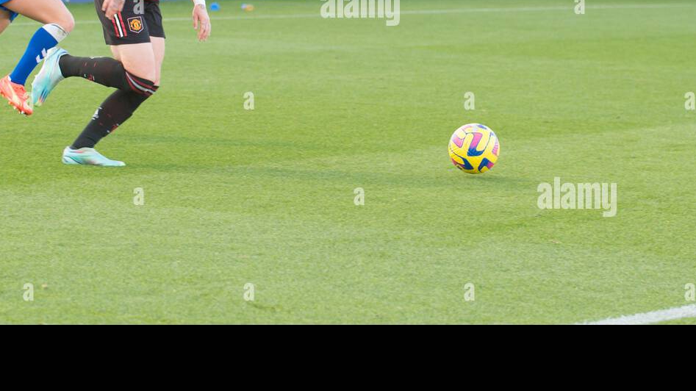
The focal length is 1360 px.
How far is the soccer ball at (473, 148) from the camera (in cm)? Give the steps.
Opposite edges: (447, 148), (500, 148)
Physical size ≈ 30.5 cm
Size in the image = 500 - 447 = 53 px
Depth = focal length · physical size / size in the image = 1360 · 30.5 / 53 = 782.6 cm
